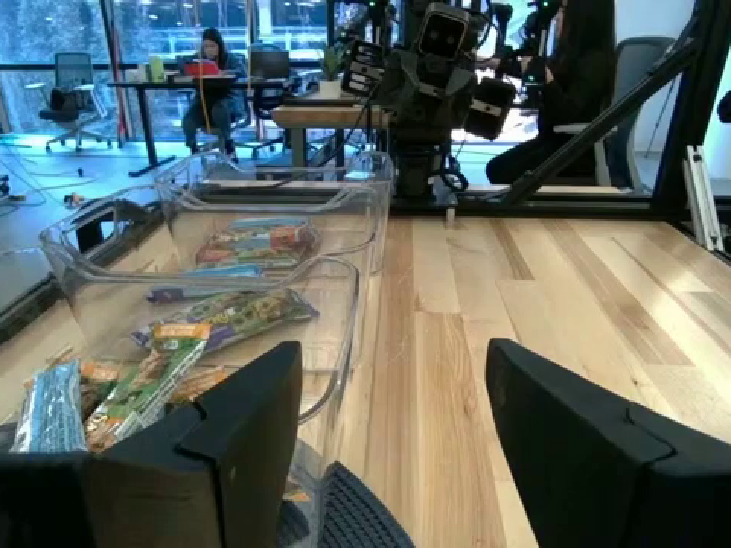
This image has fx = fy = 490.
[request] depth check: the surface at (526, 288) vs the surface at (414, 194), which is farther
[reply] the surface at (414, 194)
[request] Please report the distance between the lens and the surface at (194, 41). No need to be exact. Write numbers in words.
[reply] four hundred five centimetres
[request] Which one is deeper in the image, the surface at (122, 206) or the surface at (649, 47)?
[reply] the surface at (649, 47)
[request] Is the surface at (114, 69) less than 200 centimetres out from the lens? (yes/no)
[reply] no
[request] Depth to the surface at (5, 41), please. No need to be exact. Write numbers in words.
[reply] four hundred seventeen centimetres
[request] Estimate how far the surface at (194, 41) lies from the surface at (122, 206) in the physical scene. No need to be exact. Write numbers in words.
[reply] four hundred eighteen centimetres
